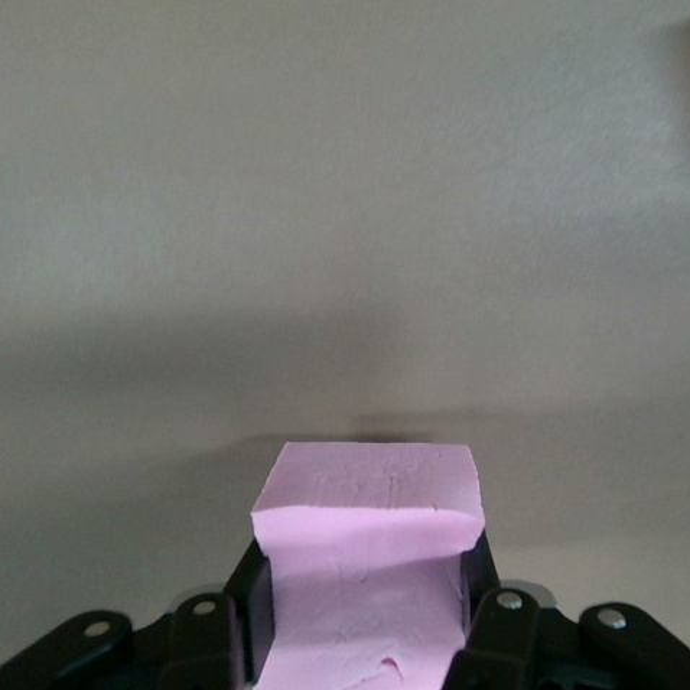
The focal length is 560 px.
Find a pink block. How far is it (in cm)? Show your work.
Location: (364, 526)
Endpoints: (272, 568), (459, 568)
Size in pixels = 459 − 272 = 187 px
True size ≈ 4.5 cm
Depth = focal length × true size / size in pixels = 560 × 4.5 / 187 = 13.5 cm
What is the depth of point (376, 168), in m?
0.212
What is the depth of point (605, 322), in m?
0.225
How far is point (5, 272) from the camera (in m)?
0.214
